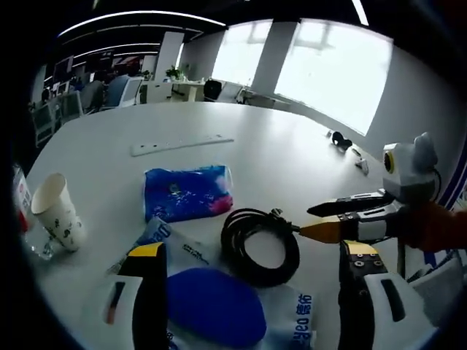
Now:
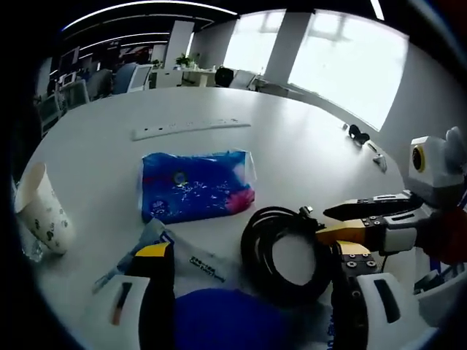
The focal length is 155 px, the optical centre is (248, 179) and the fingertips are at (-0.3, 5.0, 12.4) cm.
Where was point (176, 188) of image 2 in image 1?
[171, 196]
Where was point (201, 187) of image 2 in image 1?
[191, 194]
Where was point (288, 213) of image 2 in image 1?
[260, 213]
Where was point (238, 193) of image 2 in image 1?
[220, 199]
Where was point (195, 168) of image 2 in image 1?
[185, 180]
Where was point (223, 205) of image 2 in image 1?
[208, 208]
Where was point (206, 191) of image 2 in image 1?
[195, 198]
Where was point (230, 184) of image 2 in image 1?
[214, 192]
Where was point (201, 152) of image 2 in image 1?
[190, 166]
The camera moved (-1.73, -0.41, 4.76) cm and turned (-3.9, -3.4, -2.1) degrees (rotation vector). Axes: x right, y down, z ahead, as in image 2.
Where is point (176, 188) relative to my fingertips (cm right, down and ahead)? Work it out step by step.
Same point in image 1: (171, 196)
Lens distortion: small
Corrected for the turn = (171, 196) rotated by (3.9, 3.4, 2.1) degrees = (182, 182)
Disparity in x = 182 - 176 = 6 px, too small to triangulate
Estimated depth: about 16.0 cm
Right of the camera: about -8.1 cm
Down from the camera: about 1.0 cm
Offset = (right, down, depth) - fingertips = (-8.1, 1.0, 16.0) - (-0.3, 5.0, 12.4) = (-7.8, -4.0, 3.6) cm
Between the fingers? no
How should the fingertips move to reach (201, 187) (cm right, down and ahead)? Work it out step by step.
Same point in image 1: (191, 194)
Lens distortion: small
Corrected for the turn = (191, 194) rotated by (3.9, 3.4, 2.1) degrees = (201, 181)
Disparity in y = 181 - 187 = -6 px, too small to triangulate
Estimated depth: about 17.4 cm
Right of the camera = (x - centre x) * depth / focal length = (201 - 248) * 17.4 / 155 = -5.3 cm
Down from the camera = (y - centre y) * depth / focal length = (187 - 179) * 17.4 / 155 = 0.9 cm
Offset = (right, down, depth) - fingertips = (-5.3, 0.9, 17.4) - (-0.3, 5.0, 12.4) = (-5.0, -4.1, 5.0) cm
Between the fingers? no
